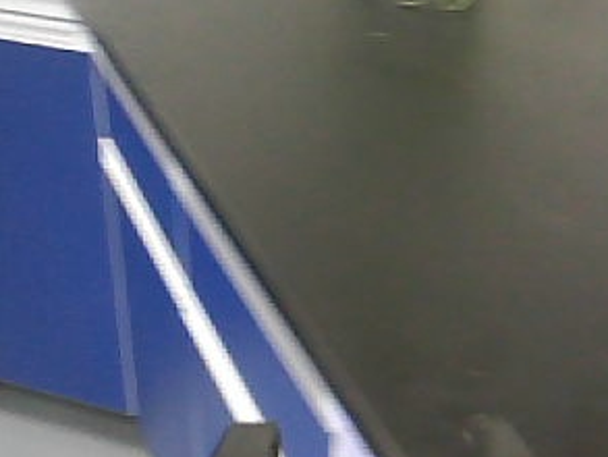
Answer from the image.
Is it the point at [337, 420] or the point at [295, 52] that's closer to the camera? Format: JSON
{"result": "point at [337, 420]"}

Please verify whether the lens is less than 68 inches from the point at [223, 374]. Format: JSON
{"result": true}

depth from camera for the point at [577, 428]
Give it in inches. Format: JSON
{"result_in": 19.3}

